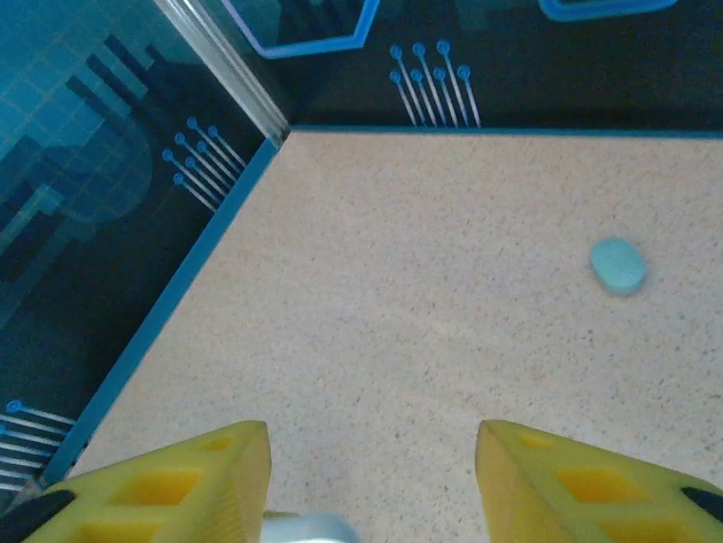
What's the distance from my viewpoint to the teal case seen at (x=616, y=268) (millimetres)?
Approximately 434 millimetres.
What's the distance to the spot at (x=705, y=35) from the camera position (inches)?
It's roughly 16.8 inches from the lens.
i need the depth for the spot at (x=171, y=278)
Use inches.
The spot at (x=171, y=278) sits about 32.1 inches away.
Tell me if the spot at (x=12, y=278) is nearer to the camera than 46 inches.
Yes
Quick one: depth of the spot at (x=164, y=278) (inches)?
I'd say 31.8 inches.
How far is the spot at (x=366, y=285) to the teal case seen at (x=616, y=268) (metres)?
Just about 0.291 metres.
